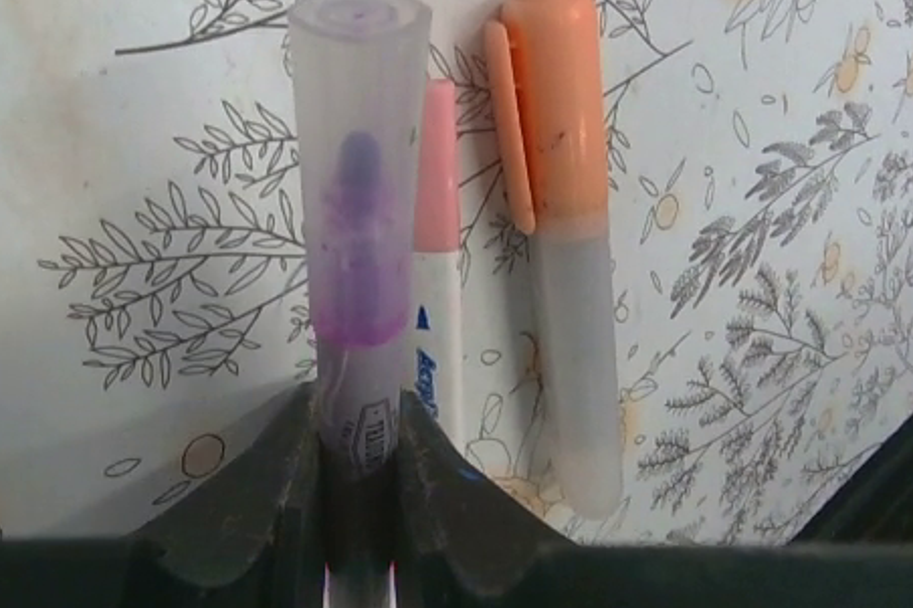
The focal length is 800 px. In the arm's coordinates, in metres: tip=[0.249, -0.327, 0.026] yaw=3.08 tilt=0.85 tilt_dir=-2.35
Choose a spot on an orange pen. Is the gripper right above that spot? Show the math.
Orange pen: at (540, 41)
Going straight down, the gripper lands at: (337, 394)
Offset right in the image: about 0.030 m
Offset up in the image: about 0.066 m
Image right, in the arm's axes = (cos(yaw), sin(yaw)) = (cos(3.08), sin(3.08)) = (-0.998, 0.062)
Image up, in the arm's axes = (-sin(yaw), cos(yaw)) = (-0.062, -0.998)
Move = offset right * image right + offset up * image up = 0.030 * (-0.998, 0.062) + 0.066 * (-0.062, -0.998) = (-0.034, -0.064) m
Goal = tip + move = (0.249, -0.327) + (-0.034, -0.064) = (0.215, -0.391) m
Length of the move = sqrt((-0.034)^2 + (-0.064)^2) = 0.072 m
Lined up (within 0.02 m)? 0.072 >= 0.02, so no
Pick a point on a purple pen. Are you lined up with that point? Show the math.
Purple pen: at (356, 39)
Going straight down, the gripper lands at: (337, 394)
Offset right in the image: about -0.031 m (as if seen from straight overhead; perspective puts the point's pixel right of the landing spot)
Offset up in the image: about 0.063 m
Image right, in the arm's axes = (cos(yaw), sin(yaw)) = (cos(3.08), sin(3.08)) = (-0.998, 0.062)
Image up, in the arm's axes = (-sin(yaw), cos(yaw)) = (-0.062, -0.998)
Move = offset right * image right + offset up * image up = -0.031 * (-0.998, 0.062) + 0.063 * (-0.062, -0.998) = (0.027, -0.065) m
Goal = tip + move = (0.249, -0.327) + (0.027, -0.065) = (0.276, -0.392) m
Length of the move = sqrt(0.027^2 + (-0.065)^2) = 0.070 m
Lined up (within 0.02 m)? 0.070 >= 0.02, so no
